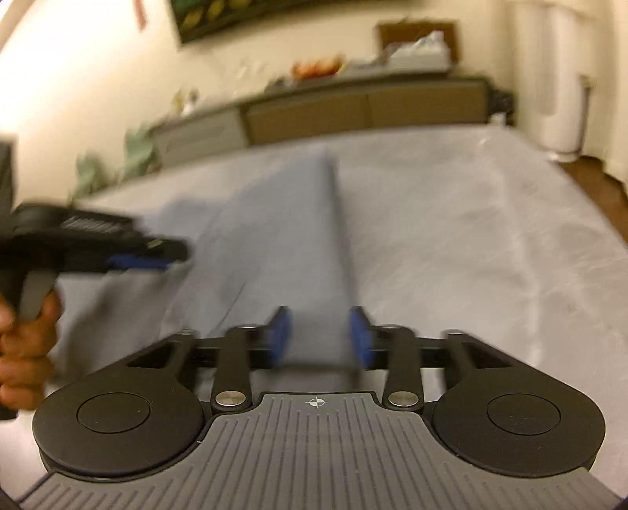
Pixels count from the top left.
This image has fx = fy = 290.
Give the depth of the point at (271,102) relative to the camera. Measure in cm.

126.9cm

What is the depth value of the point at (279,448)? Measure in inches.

1.8in

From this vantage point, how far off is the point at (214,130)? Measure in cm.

138.0cm

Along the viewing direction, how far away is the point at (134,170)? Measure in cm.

168.2cm

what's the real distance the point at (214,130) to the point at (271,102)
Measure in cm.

35.2cm

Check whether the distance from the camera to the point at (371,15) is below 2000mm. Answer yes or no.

yes

